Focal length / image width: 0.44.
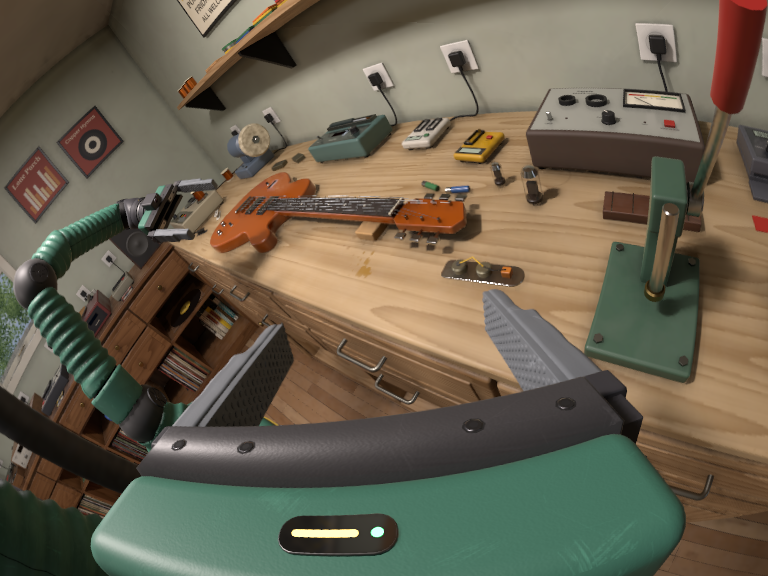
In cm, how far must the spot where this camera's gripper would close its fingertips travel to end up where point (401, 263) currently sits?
39.5

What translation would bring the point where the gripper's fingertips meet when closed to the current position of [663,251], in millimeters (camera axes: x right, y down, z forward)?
(246, -55, 42)

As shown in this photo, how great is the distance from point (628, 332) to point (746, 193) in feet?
1.264

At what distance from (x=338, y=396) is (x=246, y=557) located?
1.594 m

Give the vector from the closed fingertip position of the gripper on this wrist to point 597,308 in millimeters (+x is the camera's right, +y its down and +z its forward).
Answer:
(248, 1, 155)

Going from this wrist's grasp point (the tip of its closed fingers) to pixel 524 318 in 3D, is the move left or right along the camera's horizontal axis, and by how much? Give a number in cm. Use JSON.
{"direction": "right", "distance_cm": 5.8}

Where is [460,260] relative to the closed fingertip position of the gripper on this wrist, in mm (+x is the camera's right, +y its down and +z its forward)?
(114, -63, 311)

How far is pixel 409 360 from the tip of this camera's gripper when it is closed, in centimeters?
36.2

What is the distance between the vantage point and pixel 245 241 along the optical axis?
0.930 m

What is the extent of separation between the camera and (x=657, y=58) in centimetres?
40.8

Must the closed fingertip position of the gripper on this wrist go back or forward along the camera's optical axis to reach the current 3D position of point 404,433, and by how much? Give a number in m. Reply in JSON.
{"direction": "back", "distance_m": 0.119}

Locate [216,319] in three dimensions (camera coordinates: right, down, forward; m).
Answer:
(-1.136, 0.214, 2.102)

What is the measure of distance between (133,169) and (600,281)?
2.506m

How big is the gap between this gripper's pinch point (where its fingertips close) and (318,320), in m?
0.526

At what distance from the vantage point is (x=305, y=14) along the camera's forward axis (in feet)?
2.638

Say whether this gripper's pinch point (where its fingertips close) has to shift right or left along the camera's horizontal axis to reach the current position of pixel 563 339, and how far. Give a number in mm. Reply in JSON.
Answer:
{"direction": "right", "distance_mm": 64}

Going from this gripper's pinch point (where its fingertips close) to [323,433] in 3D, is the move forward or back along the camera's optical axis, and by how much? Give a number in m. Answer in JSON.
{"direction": "back", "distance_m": 0.115}

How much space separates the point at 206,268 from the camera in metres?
1.224

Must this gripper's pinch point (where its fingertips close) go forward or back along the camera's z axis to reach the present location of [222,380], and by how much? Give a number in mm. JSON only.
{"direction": "back", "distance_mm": 60}

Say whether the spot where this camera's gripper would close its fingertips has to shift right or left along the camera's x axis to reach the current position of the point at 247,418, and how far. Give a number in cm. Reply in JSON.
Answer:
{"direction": "left", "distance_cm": 5.5}
